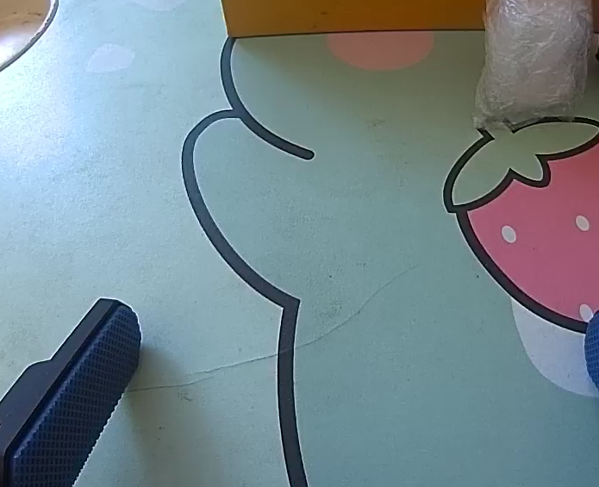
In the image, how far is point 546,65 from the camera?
13.8 centimetres

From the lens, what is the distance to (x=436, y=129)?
0.16m

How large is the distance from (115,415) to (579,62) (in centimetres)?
16.5

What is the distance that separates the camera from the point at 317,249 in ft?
0.47

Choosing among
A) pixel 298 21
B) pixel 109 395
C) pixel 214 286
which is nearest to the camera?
pixel 109 395

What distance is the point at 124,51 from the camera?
19.3 cm

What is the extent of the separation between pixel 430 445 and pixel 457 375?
0.73 inches

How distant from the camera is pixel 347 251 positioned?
0.14 metres

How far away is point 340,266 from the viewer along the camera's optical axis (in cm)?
14.0

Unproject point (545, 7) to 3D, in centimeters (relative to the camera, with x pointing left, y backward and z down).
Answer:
(-7.0, -12.8, -6.6)

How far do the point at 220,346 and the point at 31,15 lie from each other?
0.20 meters

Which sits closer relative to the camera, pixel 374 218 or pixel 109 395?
pixel 109 395

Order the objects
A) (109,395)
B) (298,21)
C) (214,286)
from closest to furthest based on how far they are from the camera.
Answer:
(109,395) → (214,286) → (298,21)

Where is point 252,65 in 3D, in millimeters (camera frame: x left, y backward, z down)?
(18, -182, -63)

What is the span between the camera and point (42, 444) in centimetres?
8.0

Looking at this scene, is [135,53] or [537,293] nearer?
[537,293]

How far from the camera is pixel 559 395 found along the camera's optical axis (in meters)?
0.12

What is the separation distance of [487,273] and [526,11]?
0.246ft

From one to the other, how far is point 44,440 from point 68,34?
18.3 centimetres

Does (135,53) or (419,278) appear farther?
(135,53)

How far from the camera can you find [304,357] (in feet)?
0.42

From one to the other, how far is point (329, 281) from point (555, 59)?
92 mm

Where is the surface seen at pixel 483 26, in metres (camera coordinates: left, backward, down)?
(-0.070, -0.181, -0.082)
